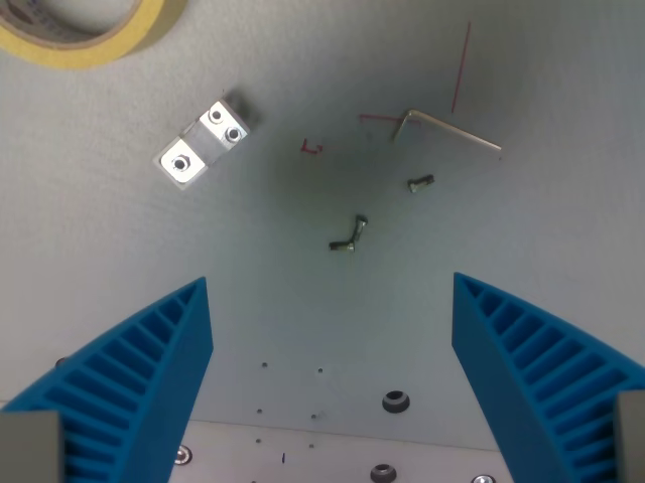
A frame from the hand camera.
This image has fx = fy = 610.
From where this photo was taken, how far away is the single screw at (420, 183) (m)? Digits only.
0.281
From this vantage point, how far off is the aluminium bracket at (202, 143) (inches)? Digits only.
10.1
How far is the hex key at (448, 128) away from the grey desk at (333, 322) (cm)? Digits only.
11.3
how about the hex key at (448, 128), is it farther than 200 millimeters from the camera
Yes.
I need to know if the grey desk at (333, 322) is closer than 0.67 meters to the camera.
Yes.
